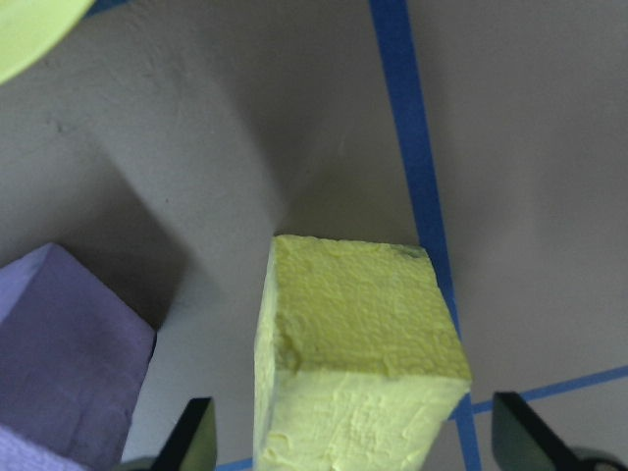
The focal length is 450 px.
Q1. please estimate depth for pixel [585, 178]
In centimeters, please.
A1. Approximately 16.8 cm.

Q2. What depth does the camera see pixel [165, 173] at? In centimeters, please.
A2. Depth: 15.2 cm.

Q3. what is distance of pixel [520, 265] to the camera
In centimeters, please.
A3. It's about 19.0 cm away.

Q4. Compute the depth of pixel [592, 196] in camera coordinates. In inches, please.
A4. Around 6.8 in.

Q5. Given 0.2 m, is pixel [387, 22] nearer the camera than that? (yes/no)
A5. yes

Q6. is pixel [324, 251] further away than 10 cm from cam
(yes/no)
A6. yes

